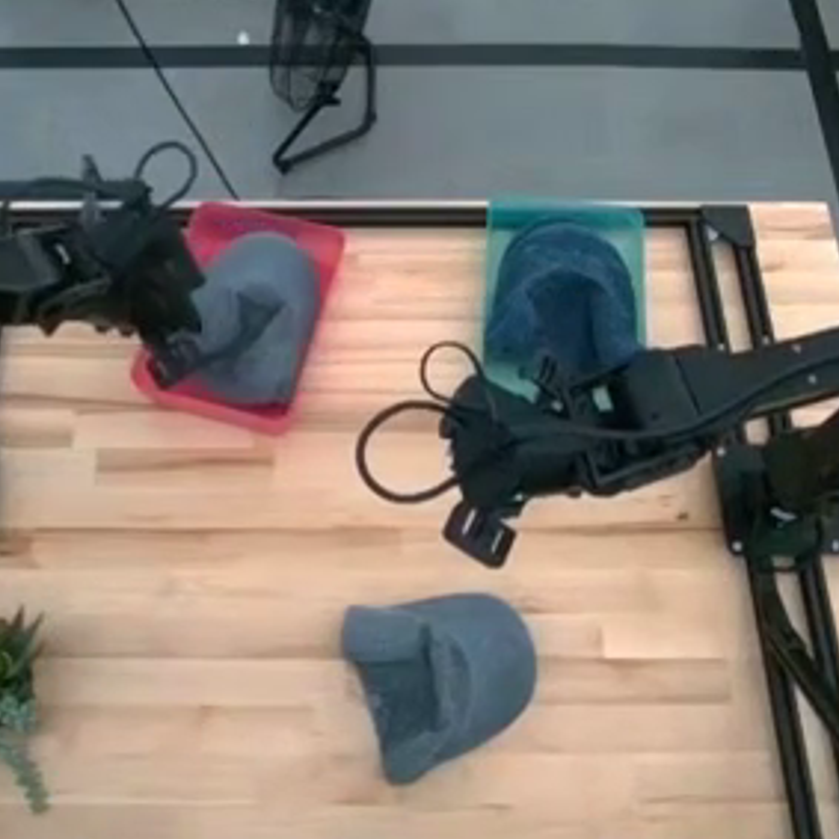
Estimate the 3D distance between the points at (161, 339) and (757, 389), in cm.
57.6
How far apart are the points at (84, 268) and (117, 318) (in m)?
0.084
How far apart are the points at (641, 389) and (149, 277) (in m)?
0.513
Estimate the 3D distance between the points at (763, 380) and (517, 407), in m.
0.180
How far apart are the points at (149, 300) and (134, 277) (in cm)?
5.6
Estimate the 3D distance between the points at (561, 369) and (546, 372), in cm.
1.6
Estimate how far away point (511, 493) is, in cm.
62.3
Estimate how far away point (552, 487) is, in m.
0.637
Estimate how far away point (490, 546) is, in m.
0.733
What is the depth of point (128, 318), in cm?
92.8
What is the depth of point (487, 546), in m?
0.732
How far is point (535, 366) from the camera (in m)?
0.777
